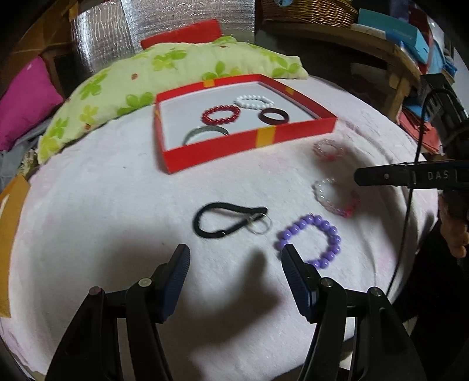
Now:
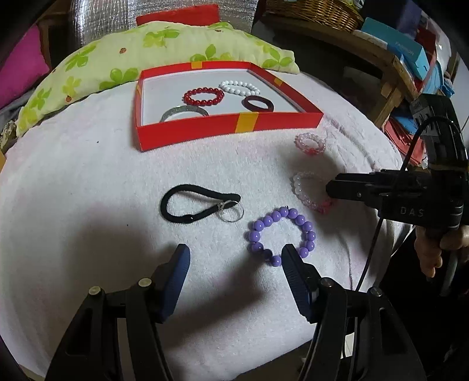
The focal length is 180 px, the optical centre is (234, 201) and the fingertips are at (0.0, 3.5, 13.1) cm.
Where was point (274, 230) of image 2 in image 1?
[301, 238]
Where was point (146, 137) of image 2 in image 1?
[172, 160]
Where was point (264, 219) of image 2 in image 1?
[291, 228]
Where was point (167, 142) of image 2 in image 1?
[193, 163]
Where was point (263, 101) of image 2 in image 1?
[278, 113]
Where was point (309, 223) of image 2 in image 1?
[334, 227]
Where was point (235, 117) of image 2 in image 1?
[254, 132]
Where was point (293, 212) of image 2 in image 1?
[318, 218]
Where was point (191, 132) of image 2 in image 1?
[215, 151]
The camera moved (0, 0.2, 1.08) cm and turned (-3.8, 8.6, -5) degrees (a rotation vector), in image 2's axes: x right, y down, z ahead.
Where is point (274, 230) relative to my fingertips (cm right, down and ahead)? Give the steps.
Same point in image 1: (301, 238)
Lens distortion: small
Corrected for the turn = (301, 238) rotated by (3.8, -8.6, 5) degrees = (268, 229)
Disparity in x = 268 - 274 = -6 px, too small to triangulate
Estimated depth ≈ 15.2 cm
Right of the camera ≈ 3.5 cm
Down from the camera ≈ 2.6 cm
Offset = (right, down, depth) - fingertips = (3.5, 2.6, 15.2) - (0.0, 3.5, 13.1) = (3.5, -0.9, 2.1) cm
Between the fingers? no
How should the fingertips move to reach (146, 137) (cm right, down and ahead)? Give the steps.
Same point in image 1: (172, 160)
Lens distortion: too large to triangulate
Estimated depth ≈ 16.4 cm
Right of the camera ≈ -9.2 cm
Down from the camera ≈ -6.7 cm
Offset = (right, down, depth) - fingertips = (-9.2, -6.7, 16.4) - (0.0, 3.5, 13.1) = (-9.2, -10.2, 3.3) cm
Between the fingers? no
